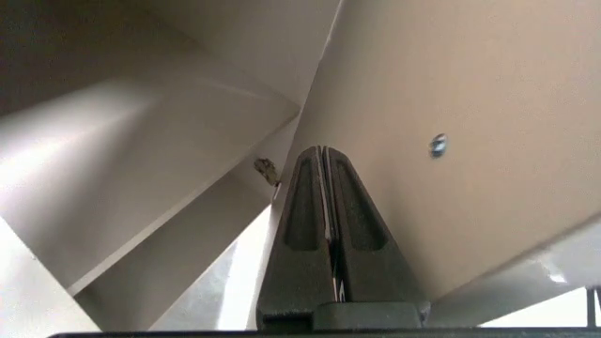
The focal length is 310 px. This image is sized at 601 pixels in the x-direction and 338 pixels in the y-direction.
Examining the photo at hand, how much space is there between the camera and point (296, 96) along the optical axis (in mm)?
475

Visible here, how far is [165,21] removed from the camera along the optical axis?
50.7 cm
